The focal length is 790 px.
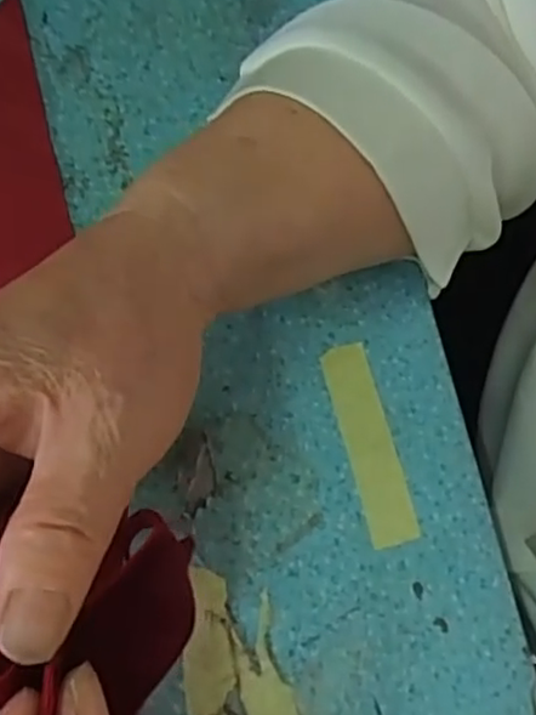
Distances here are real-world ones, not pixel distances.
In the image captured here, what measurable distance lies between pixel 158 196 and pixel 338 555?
0.455 ft

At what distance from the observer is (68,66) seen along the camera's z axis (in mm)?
341

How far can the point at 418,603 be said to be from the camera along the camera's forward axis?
27.5 centimetres

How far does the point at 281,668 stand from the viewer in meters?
0.26

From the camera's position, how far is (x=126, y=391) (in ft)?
0.60

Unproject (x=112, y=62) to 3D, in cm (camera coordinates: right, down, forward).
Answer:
(-6.7, -12.6, 34.3)

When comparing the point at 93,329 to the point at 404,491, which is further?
the point at 404,491

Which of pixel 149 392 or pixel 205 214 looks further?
pixel 205 214

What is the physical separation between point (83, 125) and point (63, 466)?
0.20m

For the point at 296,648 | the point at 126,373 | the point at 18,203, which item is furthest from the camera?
the point at 18,203

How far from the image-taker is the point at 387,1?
277 millimetres

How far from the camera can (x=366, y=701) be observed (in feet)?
0.86

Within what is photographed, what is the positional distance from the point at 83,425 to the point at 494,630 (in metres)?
0.17

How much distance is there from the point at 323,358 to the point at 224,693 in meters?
0.13

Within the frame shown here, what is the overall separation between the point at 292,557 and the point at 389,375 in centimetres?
8.0

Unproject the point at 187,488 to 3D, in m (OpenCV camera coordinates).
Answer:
(-0.029, 0.048, 0.280)

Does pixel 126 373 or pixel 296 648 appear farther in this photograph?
pixel 296 648

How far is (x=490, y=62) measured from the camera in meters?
0.28

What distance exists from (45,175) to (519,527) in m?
0.25

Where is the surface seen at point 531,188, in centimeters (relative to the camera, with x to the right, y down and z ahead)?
(10.3, -6.5, 32.4)

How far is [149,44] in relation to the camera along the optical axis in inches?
13.73

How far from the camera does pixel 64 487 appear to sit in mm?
175

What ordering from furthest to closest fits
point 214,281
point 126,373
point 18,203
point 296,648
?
point 18,203
point 296,648
point 214,281
point 126,373
